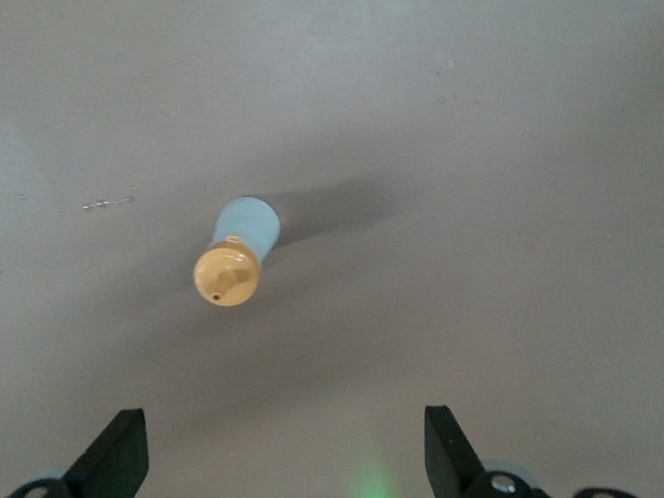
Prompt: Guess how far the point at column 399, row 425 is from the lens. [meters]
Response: 0.640 m

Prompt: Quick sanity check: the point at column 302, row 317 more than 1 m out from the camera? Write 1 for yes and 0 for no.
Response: 0

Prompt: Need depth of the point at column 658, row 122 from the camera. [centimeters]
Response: 52.6 cm

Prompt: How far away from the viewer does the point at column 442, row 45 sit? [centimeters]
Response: 49.0 cm

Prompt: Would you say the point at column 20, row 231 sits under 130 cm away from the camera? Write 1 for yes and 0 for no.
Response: 1

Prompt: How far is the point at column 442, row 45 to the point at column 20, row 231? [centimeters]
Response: 51.7 cm

